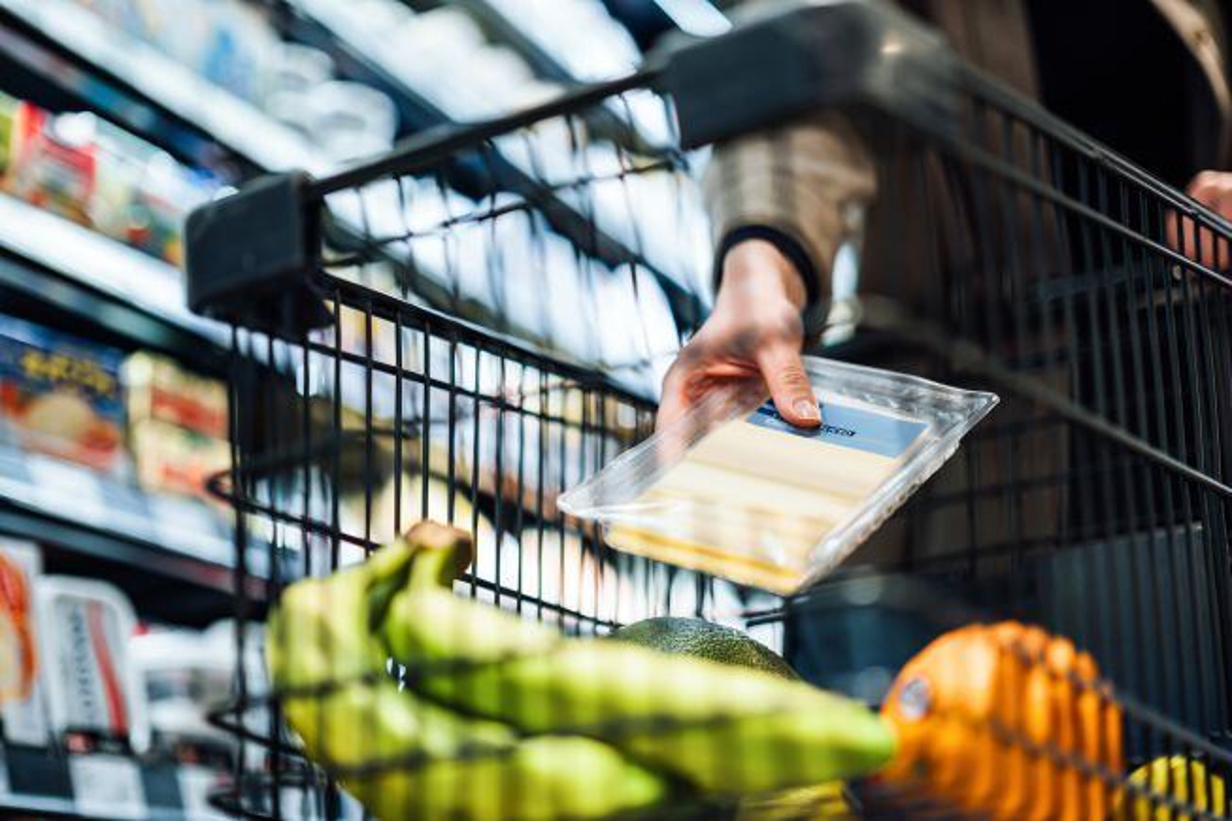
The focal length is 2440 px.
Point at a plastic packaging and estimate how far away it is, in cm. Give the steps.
Position in the image: (778, 474)
Endpoints: (566, 512), (989, 410)
Size in pixels = sqrt((989 - 566)^2 + (512 - 410)^2) = 435 px
Actual size: about 20.1 cm
Depth = focal length * actual size / size in pixels = 2440 * 20.1 / 435 = 112.7 cm
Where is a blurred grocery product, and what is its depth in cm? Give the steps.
Position in the image: (91, 661)
Endpoints: (65, 576), (114, 742)
Size in pixels = sqrt((114 - 65)^2 + (742 - 576)^2) = 173 px
Actual size: about 14.2 cm
Depth = focal length * actual size / size in pixels = 2440 * 14.2 / 173 = 200.3 cm
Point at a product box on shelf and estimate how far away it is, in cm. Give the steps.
Position in the image: (174, 425)
Endpoints: (151, 353), (197, 495)
Size in pixels = sqrt((197 - 151)^2 + (495 - 353)^2) = 149 px
Actual size: about 13.8 cm
Depth = focal length * actual size / size in pixels = 2440 * 13.8 / 149 = 226.0 cm
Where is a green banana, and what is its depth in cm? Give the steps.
Position in the image: (627, 689)
Endpoints: (389, 614), (880, 765)
Size in pixels = sqrt((880 - 389)^2 + (765 - 614)^2) = 514 px
Actual size: about 18.9 cm
Depth = focal length * actual size / size in pixels = 2440 * 18.9 / 514 = 89.7 cm
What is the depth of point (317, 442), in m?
1.04
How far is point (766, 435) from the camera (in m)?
1.12
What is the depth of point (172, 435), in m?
2.25
